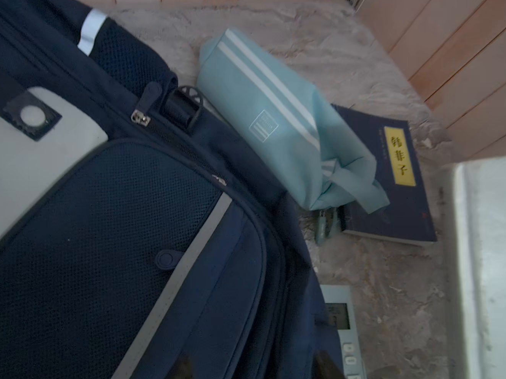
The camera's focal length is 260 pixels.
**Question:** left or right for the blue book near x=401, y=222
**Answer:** right

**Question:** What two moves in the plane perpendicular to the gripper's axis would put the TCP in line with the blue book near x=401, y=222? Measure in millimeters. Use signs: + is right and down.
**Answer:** 191, 61

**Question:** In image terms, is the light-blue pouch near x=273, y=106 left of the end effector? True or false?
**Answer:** False.

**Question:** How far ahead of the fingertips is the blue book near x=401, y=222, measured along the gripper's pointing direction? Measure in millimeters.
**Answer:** 223

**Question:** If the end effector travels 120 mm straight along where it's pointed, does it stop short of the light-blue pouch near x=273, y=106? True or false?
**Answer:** True.

